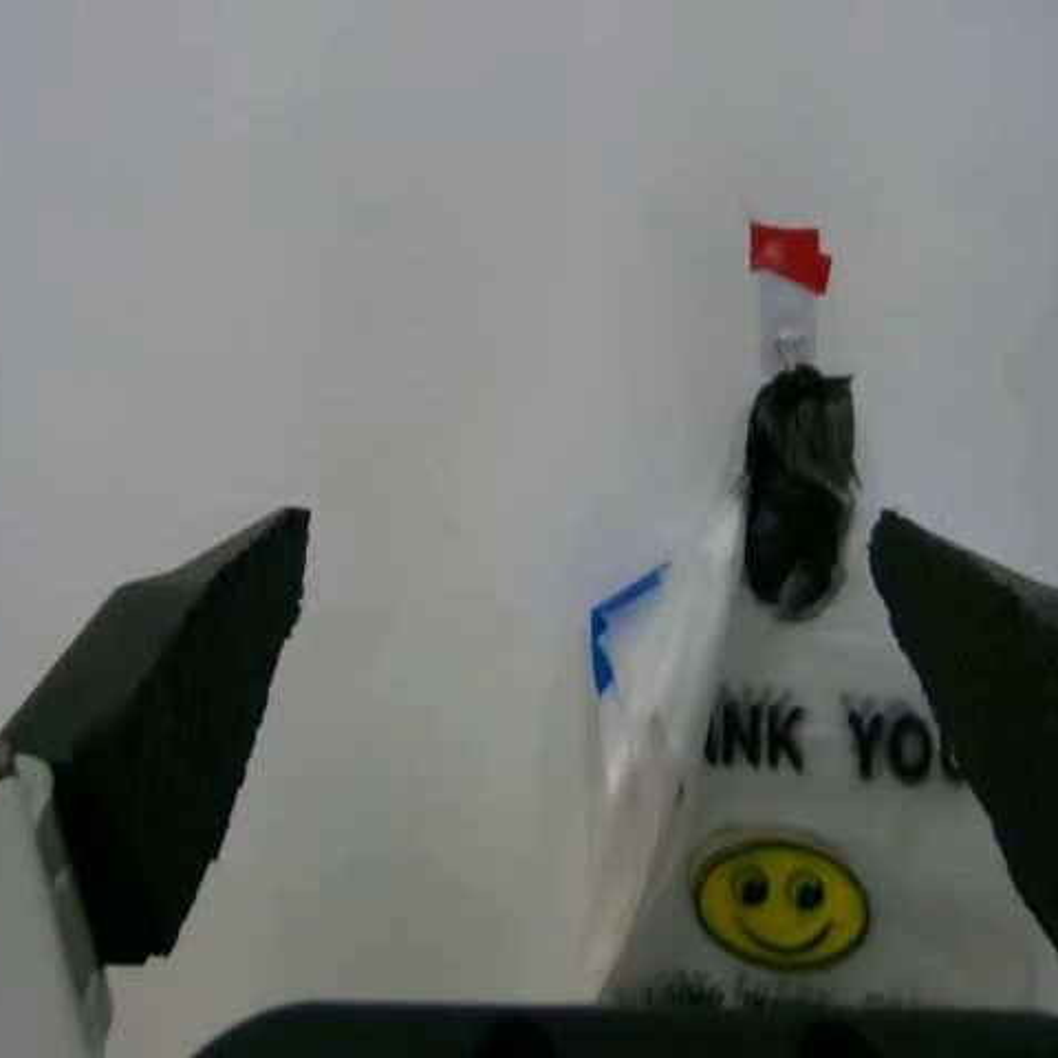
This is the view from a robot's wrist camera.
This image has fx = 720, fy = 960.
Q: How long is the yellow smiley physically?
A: ~11.0 cm
